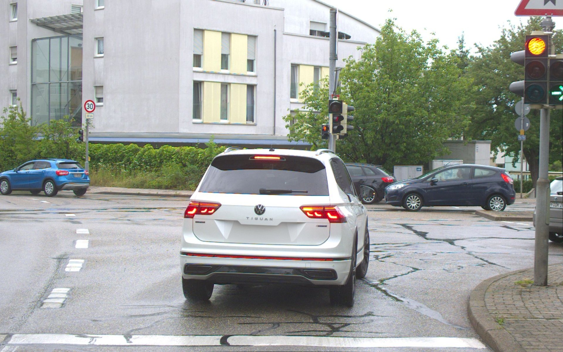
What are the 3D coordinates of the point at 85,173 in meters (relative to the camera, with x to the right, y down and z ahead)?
(-7.69, 0.03, 39.76)

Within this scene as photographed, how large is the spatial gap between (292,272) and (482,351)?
2.00m

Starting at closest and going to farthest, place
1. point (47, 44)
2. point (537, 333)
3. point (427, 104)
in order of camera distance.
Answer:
point (537, 333)
point (427, 104)
point (47, 44)

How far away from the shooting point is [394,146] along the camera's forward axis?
40.1m

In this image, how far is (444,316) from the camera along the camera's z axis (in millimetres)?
10291

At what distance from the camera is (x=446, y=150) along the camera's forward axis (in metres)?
43.0

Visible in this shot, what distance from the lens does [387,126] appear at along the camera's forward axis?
127 ft

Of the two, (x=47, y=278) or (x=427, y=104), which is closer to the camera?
(x=47, y=278)

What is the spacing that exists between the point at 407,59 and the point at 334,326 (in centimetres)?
3086

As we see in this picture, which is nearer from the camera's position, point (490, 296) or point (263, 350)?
point (263, 350)

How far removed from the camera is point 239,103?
5614 centimetres

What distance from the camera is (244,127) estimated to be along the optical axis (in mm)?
56431

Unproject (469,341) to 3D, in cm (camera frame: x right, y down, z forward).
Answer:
(168, 148, 887)

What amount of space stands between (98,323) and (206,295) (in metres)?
1.27

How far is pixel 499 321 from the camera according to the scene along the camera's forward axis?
365 inches

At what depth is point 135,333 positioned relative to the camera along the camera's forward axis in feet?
28.9

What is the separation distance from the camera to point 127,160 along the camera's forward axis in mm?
48470

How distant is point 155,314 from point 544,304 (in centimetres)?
399

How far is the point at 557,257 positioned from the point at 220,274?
9892 millimetres

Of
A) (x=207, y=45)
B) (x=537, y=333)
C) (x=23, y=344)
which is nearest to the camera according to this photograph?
(x=23, y=344)

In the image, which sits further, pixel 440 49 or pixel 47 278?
pixel 440 49

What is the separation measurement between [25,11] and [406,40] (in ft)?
110

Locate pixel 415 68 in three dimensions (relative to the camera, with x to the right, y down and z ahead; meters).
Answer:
(5.37, -4.08, 39.84)
